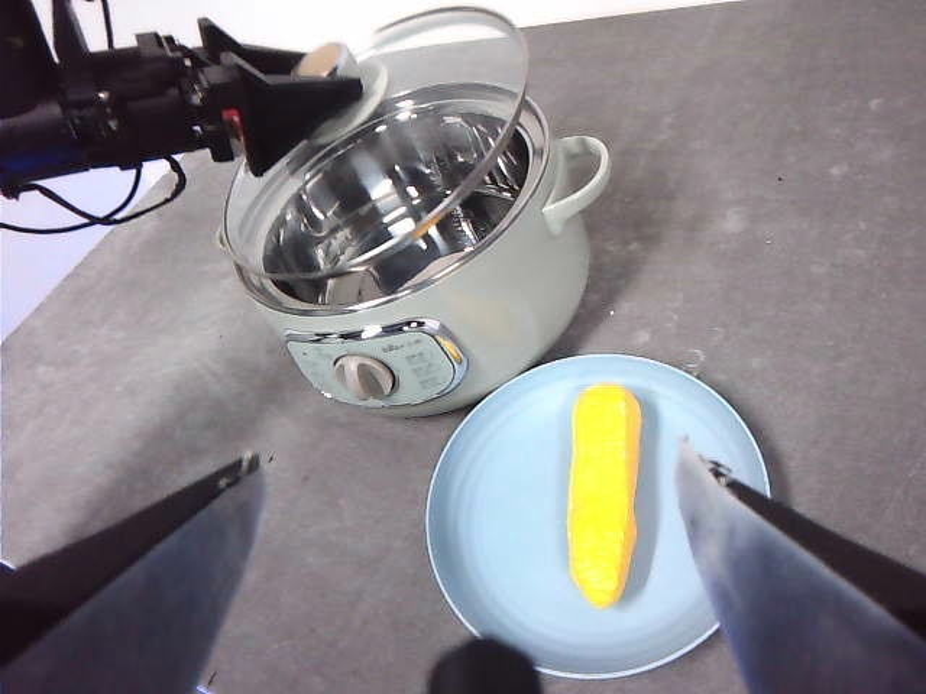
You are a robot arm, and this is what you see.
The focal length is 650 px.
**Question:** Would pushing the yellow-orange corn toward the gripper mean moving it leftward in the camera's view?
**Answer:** yes

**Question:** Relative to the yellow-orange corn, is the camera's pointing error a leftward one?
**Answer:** yes

